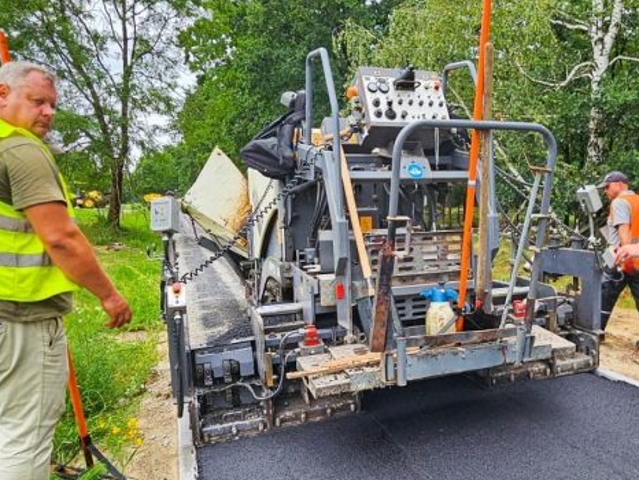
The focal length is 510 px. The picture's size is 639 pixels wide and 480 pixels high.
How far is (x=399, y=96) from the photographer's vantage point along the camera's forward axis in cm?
407

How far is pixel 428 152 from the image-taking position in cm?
448

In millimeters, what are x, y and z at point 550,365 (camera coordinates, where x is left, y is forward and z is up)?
(-1588, 3250, -856)

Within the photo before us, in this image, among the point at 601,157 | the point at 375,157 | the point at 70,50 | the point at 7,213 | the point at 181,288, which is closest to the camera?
the point at 7,213

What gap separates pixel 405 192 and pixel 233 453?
7.94 ft

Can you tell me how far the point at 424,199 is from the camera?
435cm

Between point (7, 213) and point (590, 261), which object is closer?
point (7, 213)

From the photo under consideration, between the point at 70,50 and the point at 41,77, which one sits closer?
the point at 41,77

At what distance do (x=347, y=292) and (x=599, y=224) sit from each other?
22.1ft

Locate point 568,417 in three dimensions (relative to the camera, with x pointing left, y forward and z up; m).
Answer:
(-1.72, 3.25, -1.22)

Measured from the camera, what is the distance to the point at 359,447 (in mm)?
3129

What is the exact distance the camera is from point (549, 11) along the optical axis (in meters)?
7.91

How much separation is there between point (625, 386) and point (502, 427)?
129 centimetres

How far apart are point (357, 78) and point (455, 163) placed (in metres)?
1.10

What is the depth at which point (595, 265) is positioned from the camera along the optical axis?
3534 millimetres

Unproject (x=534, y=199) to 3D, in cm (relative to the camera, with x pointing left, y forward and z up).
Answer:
(-138, 307, 26)

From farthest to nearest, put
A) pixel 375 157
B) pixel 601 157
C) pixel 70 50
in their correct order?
pixel 70 50, pixel 601 157, pixel 375 157

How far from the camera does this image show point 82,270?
7.80 ft

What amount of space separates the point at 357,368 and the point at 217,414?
0.99m

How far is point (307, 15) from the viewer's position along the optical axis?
17.4m

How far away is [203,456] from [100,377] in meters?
1.51

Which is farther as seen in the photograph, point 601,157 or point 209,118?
point 209,118

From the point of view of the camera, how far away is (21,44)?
1525 cm
